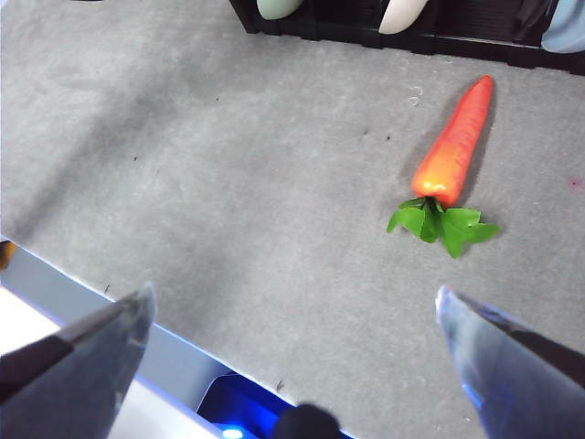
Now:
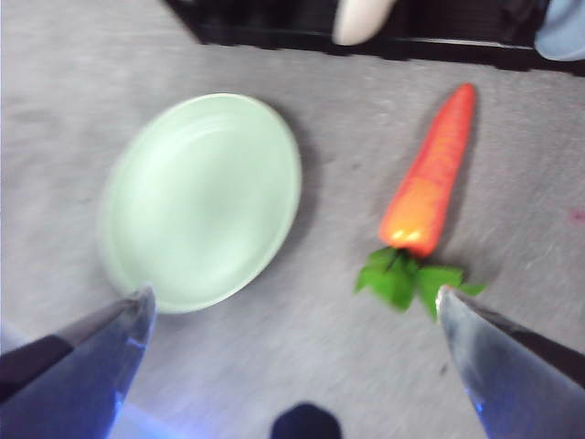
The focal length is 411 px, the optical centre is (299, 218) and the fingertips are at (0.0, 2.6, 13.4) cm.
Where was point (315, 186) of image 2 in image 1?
[352, 152]
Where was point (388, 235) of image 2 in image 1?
[419, 185]
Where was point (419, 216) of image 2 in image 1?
[447, 171]
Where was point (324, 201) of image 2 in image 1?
[359, 165]
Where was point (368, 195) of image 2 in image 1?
[399, 161]
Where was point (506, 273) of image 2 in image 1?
[515, 224]
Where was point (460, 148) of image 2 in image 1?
[480, 124]
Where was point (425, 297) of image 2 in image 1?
[447, 239]
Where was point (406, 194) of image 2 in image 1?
[436, 153]
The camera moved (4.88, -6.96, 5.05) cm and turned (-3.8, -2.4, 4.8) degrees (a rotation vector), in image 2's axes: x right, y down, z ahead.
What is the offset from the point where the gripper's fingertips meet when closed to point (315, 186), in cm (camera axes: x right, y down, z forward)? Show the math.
Same point in image 1: (352, 152)
Lens distortion: small
Corrected for the turn = (352, 152) rotated by (3.8, 2.4, -4.8) degrees = (363, 118)
Shift in y = 118 - 186 = -68 px
Pixels from centre = 118 - 218 = -100 px
Depth = (focal length × move down - pixels from centre × move ahead) / shift = (411 × (-6.96) - (-100) × 5.05) / (-68) = (-2860.56 - (-505)) / (-68) = -2355.56 / (-68) = 34.6 cm
Right of the camera = (x - centre x) × depth / focal length = (315 - 299) × 34.6 / 411 = 1.3 cm
Down from the camera = (y - centre y) × depth / focal length = (186 - 218) × 34.6 / 411 = -2.7 cm
Offset = (right, down, depth) - fingertips = (1.3, -2.7, 34.6) - (0.0, 2.6, 13.4) = (1.3, -5.3, 21.2) cm
Would the fingertips close on that exact spot? no
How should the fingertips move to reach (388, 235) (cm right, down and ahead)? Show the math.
Same point in image 1: (419, 185)
Lens distortion: small
Corrected for the turn = (419, 185) rotated by (3.8, 2.4, -4.8) degrees = (435, 146)
Shift in y = 146 - 235 = -89 px
Pixels from centre = 146 - 218 = -72 px
Depth = (focal length × move down - pixels from centre × move ahead) / shift = (411 × (-6.96) - (-72) × 5.05) / (-89) = (-2860.56 - (-363.6)) / (-89) = -2496.96 / (-89) = 28.1 cm
Right of the camera = (x - centre x) × depth / focal length = (388 - 299) × 28.1 / 411 = 6.1 cm
Down from the camera = (y - centre y) × depth / focal length = (235 - 218) × 28.1 / 411 = 1.2 cm
Offset = (right, down, depth) - fingertips = (6.1, 1.2, 28.1) - (0.0, 2.6, 13.4) = (6.1, -1.4, 14.7) cm
Would the fingertips close on that exact spot? no
